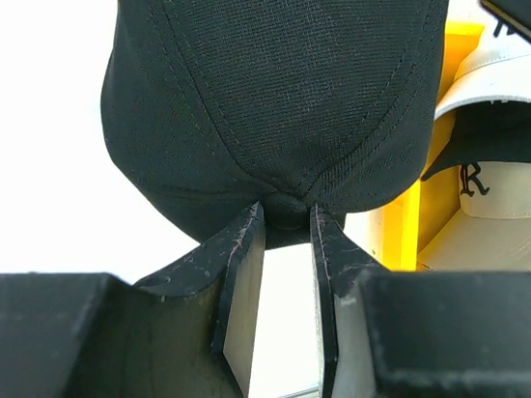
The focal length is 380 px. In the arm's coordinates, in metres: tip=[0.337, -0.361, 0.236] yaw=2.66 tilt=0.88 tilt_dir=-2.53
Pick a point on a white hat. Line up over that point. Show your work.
White hat: at (505, 70)
Spot straight below the gripper: (288, 212)
Offset right in the picture ≈ 0.237 m
Offset up in the picture ≈ 0.078 m
Picture right, in the arm's axes = (cos(yaw), sin(yaw)) = (cos(2.66), sin(2.66)) = (-0.886, 0.463)
Picture up, in the arm's axes = (-sin(yaw), cos(yaw)) = (-0.463, -0.886)
Move = offset right × picture right + offset up × picture up = 0.237 × (-0.886, 0.463) + 0.078 × (-0.463, -0.886) = (-0.246, 0.041) m
Goal = tip + move = (0.337, -0.361) + (-0.246, 0.041) = (0.091, -0.320) m
Distance to move = √((-0.246)² + 0.041²) = 0.249 m
Lined up already (within 0.02 m)? 0.249 ≥ 0.02, so no
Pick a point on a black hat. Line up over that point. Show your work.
Black hat: at (275, 67)
Spot straight below the gripper: (288, 212)
Offset right in the picture ≈ -0.012 m
Offset up in the picture ≈ 0.053 m
Picture right, in the arm's axes = (cos(yaw), sin(yaw)) = (cos(2.66), sin(2.66)) = (-0.886, 0.463)
Picture up, in the arm's axes = (-sin(yaw), cos(yaw)) = (-0.463, -0.886)
Move = offset right × picture right + offset up × picture up = -0.012 × (-0.886, 0.463) + 0.053 × (-0.463, -0.886) = (-0.014, -0.053) m
Goal = tip + move = (0.337, -0.361) + (-0.014, -0.053) = (0.323, -0.414) m
Distance to move = √((-0.014)² + (-0.053)²) = 0.055 m
Lined up already (within 0.02 m)? 0.055 ≥ 0.02, so no
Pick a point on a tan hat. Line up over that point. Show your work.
Tan hat: at (519, 216)
Spot straight below the gripper: (288, 212)
Offset right in the picture ≈ 0.286 m
Offset up in the picture ≈ -0.056 m
Picture right, in the arm's axes = (cos(yaw), sin(yaw)) = (cos(2.66), sin(2.66)) = (-0.886, 0.463)
Picture up, in the arm's axes = (-sin(yaw), cos(yaw)) = (-0.463, -0.886)
Move = offset right × picture right + offset up × picture up = 0.286 × (-0.886, 0.463) + (-0.056) × (-0.463, -0.886) = (-0.227, 0.182) m
Goal = tip + move = (0.337, -0.361) + (-0.227, 0.182) = (0.110, -0.179) m
Distance to move = √((-0.227)² + 0.182²) = 0.291 m
Lined up already (within 0.02 m)? 0.291 ≥ 0.02, so no
